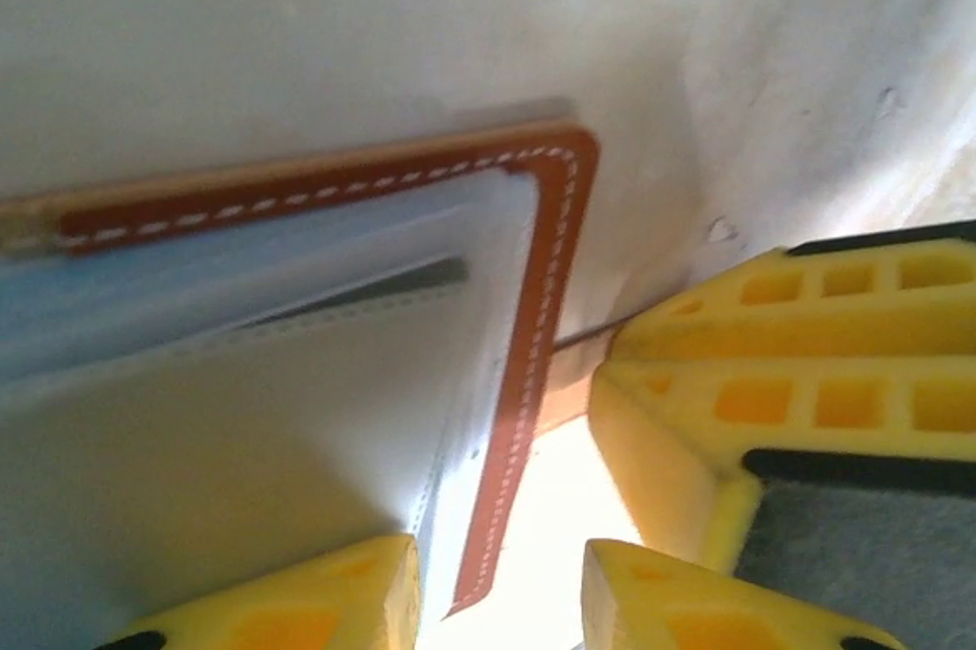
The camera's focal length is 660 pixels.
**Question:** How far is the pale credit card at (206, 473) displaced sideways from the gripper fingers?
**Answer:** left 1.2in

